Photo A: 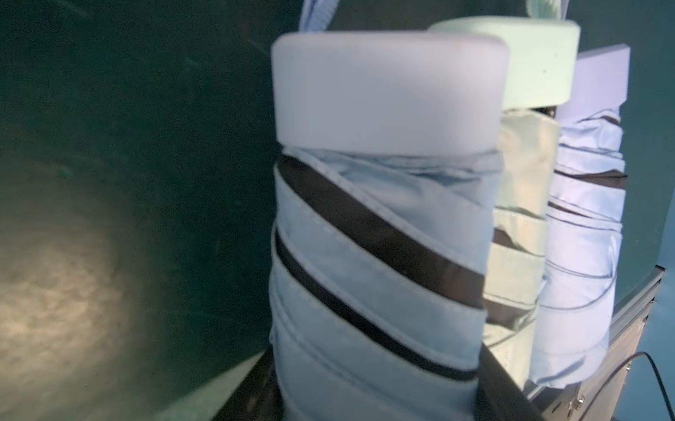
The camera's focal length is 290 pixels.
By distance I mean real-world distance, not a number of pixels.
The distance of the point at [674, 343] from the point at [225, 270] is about 64 cm.
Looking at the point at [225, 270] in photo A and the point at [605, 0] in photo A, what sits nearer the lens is the point at [225, 270] in photo A.
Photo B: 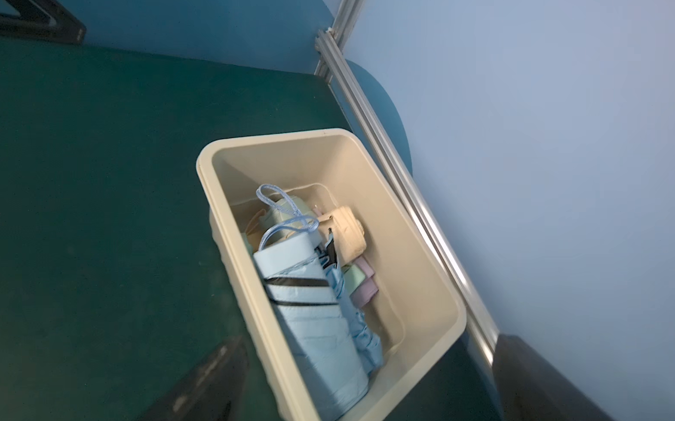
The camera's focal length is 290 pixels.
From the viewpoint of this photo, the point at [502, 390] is 9 cm away.
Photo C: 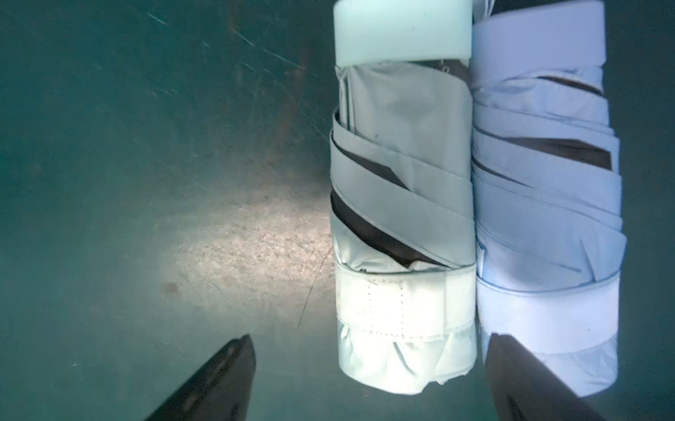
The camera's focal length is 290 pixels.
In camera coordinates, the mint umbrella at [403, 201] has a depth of 11 cm.
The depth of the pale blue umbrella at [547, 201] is 11 cm.
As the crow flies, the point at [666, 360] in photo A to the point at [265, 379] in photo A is 65 cm.
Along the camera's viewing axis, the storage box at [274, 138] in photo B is 35 cm out.
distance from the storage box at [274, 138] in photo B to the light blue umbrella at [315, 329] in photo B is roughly 21 cm
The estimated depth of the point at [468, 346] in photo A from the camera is 6 cm.
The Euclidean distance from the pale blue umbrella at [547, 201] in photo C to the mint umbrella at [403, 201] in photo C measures 6 cm.
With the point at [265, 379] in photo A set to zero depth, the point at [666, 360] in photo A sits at 33 cm.
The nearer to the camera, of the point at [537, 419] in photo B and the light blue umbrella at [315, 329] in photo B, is the point at [537, 419] in photo B.
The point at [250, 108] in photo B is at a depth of 59 cm.
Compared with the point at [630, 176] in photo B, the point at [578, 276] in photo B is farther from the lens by 5 cm.
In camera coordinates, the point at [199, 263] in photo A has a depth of 9 cm.
